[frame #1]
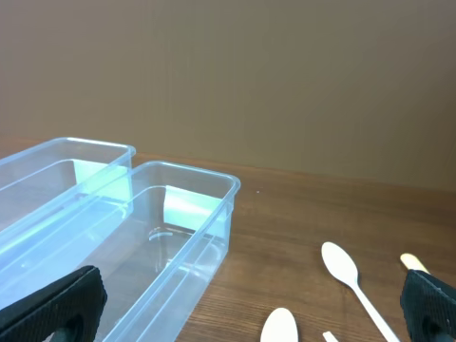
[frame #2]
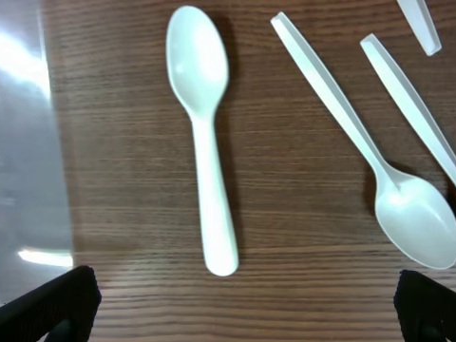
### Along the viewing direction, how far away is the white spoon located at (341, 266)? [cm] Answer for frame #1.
around 36.0 centimetres

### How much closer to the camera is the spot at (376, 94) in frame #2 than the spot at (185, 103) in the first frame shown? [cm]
46.4 centimetres

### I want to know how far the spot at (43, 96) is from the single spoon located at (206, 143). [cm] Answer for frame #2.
around 10.8 centimetres

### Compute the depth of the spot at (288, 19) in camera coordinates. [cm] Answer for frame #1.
around 51.3 centimetres

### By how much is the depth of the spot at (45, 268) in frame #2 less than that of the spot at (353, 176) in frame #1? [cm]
36.9 centimetres

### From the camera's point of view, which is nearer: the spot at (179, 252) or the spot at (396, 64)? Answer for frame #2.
the spot at (396, 64)

